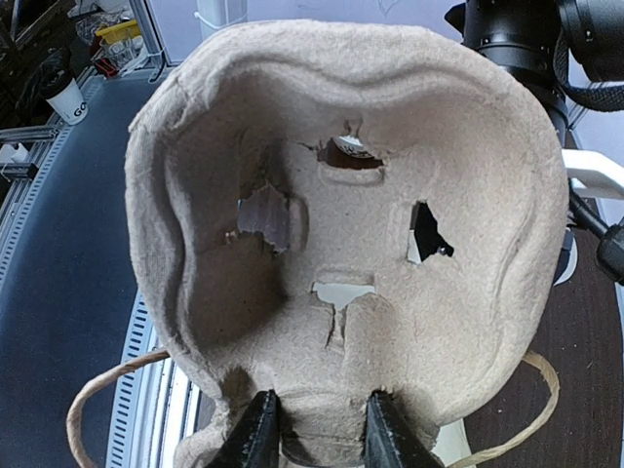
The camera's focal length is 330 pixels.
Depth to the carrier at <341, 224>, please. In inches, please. 4in
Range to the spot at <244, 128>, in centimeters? 8cm
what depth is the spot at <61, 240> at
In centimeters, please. 47cm
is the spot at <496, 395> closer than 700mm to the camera Yes
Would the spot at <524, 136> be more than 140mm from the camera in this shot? No
